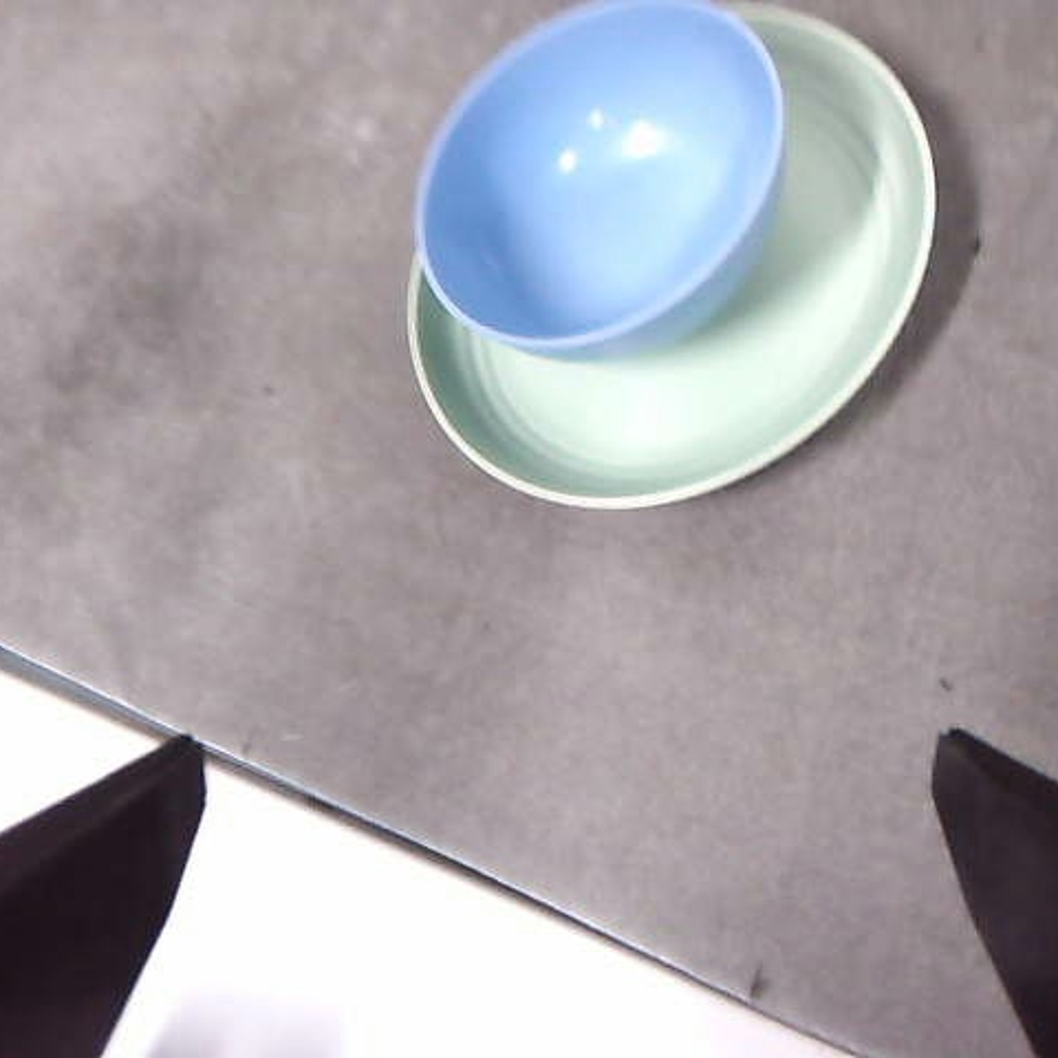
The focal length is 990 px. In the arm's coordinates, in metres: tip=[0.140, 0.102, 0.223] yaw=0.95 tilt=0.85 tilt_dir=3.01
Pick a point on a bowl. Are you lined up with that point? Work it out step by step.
Bowl: pixel (596, 166)
Spot straight below the gripper: (890, 844)
Error right in the picture ≈ -0.084 m
Error up in the picture ≈ 0.261 m
Picture right, in the arm's axes = (cos(yaw), sin(yaw)) = (cos(0.95), sin(0.95)) = (0.582, 0.813)
Picture up, in the arm's axes = (-sin(yaw), cos(yaw)) = (-0.813, 0.582)
Move = error right · picture right + error up · picture up = -0.084 · (0.582, 0.813) + 0.261 · (-0.813, 0.582) = (-0.261, 0.084) m
Goal = tip + move = (0.140, 0.102) + (-0.261, 0.084) = (-0.121, 0.186) m
Length of the move = √((-0.261)² + 0.084²) = 0.274 m
Lined up (within 0.02 m)? 0.274 ≥ 0.02, so no
